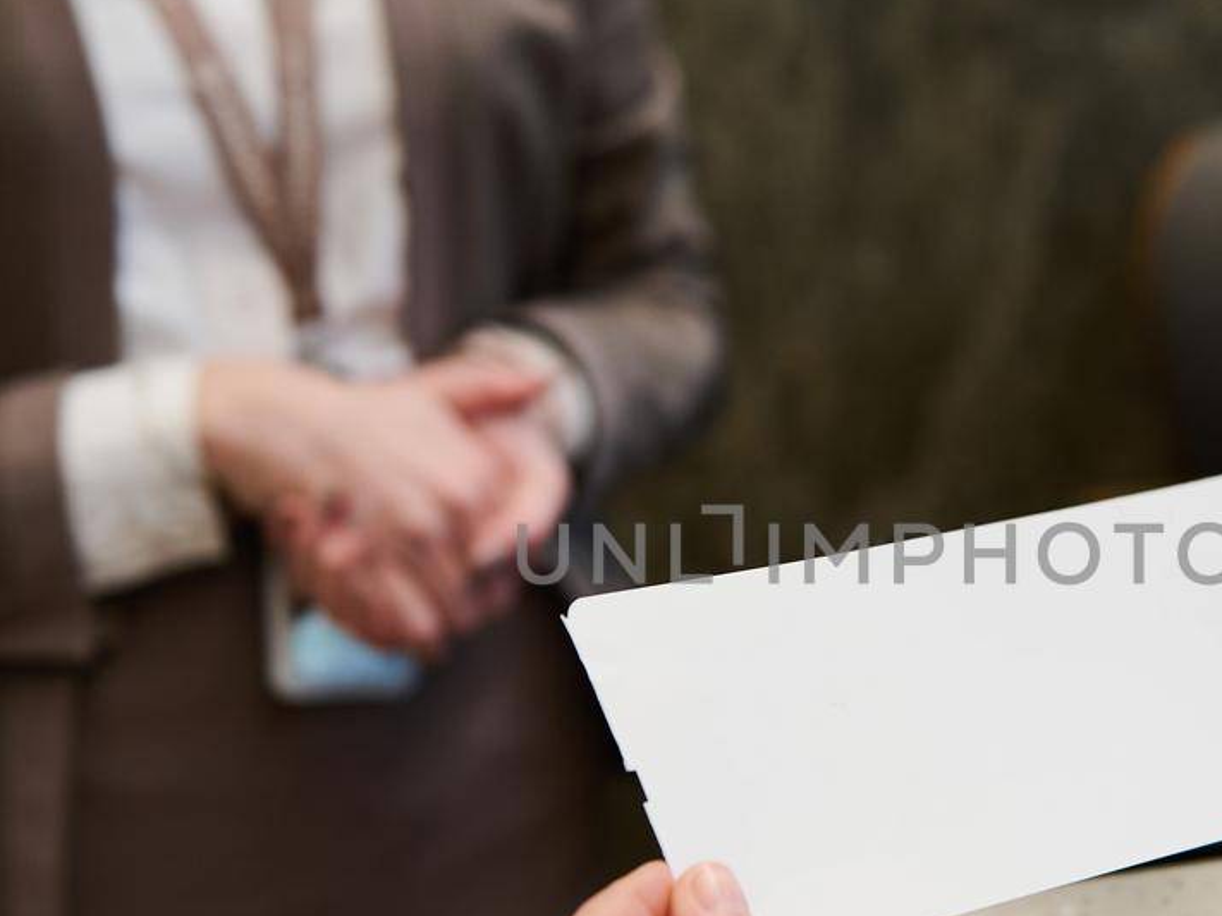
The depth of the blazer lapel near (35, 47) is 40.2 inches.
A gripper closing on the white shirt cuff near (136, 473) needs an opening of about 2.3 inches.
